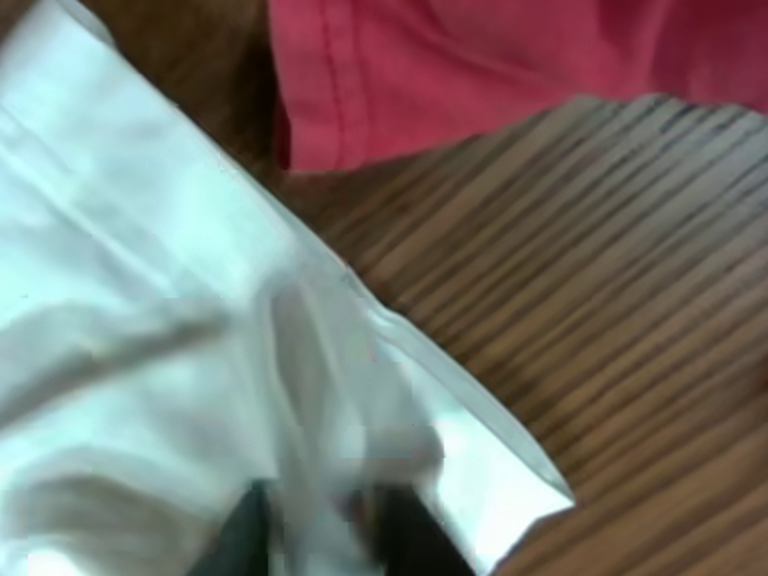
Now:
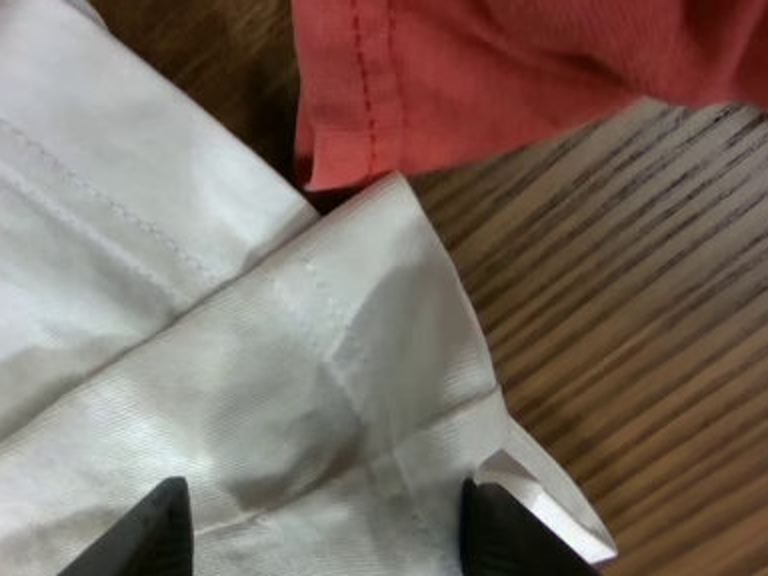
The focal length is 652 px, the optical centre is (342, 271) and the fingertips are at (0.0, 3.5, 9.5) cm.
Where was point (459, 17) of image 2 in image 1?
[413, 23]
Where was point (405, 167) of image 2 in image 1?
[371, 154]
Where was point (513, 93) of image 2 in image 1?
[464, 88]
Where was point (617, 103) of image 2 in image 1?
[552, 97]
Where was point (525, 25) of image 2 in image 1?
[467, 32]
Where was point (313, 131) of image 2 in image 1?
[289, 124]
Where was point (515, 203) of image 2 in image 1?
[472, 185]
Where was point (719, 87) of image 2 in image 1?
[637, 82]
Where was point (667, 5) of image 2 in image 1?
[584, 15]
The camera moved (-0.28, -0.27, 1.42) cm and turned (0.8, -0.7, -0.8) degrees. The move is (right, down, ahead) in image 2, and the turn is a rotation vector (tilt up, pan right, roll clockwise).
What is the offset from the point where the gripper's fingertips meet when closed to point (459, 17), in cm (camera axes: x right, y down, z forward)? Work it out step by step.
Match in image 1: (413, 23)
Lens distortion: small
Without the rotation = (413, 23) rotated by (-0.8, 0.7, 0.8) degrees = (424, 34)
Disparity in x = 424 - 459 = -35 px
Pixels from centre = 424 - 342 = 82 px
Depth = (focal length · move right - pixels from centre · move ahead) / disparity = (652 · (-0.28) - 82 · 1.42) / (-35) = (-182.56 - 116.44) / (-35) = -299 / (-35) = 8.5 cm
Right of the camera = (x - centre x) · depth / focal length = (459 - 342) · 8.5 / 652 = 1.5 cm
Down from the camera = (y - centre y) · depth / focal length = (17 - 271) · 8.5 / 652 = -3.3 cm
From the fingertips = (right, down, depth) - fingertips = (1.5, -3.3, 8.5) - (0.0, 3.5, 9.5) = (1.5, -6.8, -1.0) cm
Between the fingers? no
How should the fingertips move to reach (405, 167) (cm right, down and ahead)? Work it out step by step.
Match in image 1: (371, 154)
Lens distortion: small
Without the rotation = (371, 154) rotated by (-0.8, 0.7, 0.8) degrees = (380, 164)
Disparity in x = 380 - 405 = -25 px
Pixels from centre = 380 - 342 = 38 px
Depth = (focal length · move right - pixels from centre · move ahead) / disparity = (652 · (-0.28) - 38 · 1.42) / (-25) = (-182.56 - 53.96) / (-25) = -236.52 / (-25) = 9.5 cm
Right of the camera = (x - centre x) · depth / focal length = (405 - 342) · 9.5 / 652 = 0.9 cm
Down from the camera = (y - centre y) · depth / focal length = (167 - 271) · 9.5 / 652 = -1.5 cm
From the fingertips = (right, down, depth) - fingertips = (0.9, -1.5, 9.5) - (0.0, 3.5, 9.5) = (0.9, -5.0, 0.0) cm
Between the fingers? no
